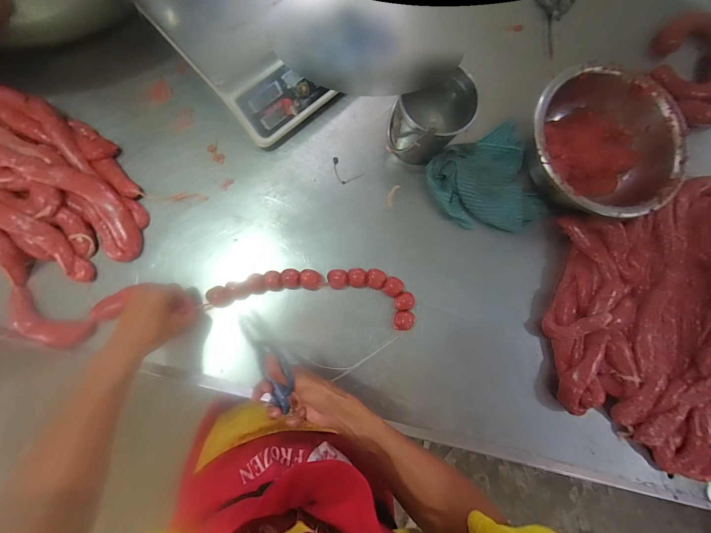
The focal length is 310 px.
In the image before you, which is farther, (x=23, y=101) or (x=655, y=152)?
(x=655, y=152)

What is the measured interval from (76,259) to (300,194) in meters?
0.395

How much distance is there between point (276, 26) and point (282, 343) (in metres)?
0.540

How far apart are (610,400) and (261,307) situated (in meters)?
0.681

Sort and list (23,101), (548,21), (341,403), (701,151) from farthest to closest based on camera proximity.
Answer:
(701,151), (548,21), (23,101), (341,403)

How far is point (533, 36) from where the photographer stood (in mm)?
667

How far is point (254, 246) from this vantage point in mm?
572

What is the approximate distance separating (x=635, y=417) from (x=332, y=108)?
0.817 metres

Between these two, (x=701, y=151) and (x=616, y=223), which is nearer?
(x=616, y=223)

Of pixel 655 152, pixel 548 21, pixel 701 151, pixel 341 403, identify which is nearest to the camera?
pixel 341 403

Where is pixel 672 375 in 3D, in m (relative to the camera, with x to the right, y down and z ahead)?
(0.583, 0.201, 0.573)

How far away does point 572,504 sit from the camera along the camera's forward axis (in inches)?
54.78

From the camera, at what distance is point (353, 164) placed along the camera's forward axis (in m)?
0.604

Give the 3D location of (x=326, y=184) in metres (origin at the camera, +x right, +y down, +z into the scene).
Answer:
(-0.055, -0.158, 0.599)

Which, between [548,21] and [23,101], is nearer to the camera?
[23,101]

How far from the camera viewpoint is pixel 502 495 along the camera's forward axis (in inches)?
54.73

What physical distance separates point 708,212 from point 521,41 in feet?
1.657

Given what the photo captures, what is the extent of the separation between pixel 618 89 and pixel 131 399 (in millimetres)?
1022

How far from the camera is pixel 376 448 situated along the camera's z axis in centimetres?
40.3

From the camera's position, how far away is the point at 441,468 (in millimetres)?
371

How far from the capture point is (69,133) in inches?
20.95

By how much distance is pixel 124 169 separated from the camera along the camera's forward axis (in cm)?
55.8

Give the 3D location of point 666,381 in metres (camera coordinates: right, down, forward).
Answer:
(0.561, 0.206, 0.561)
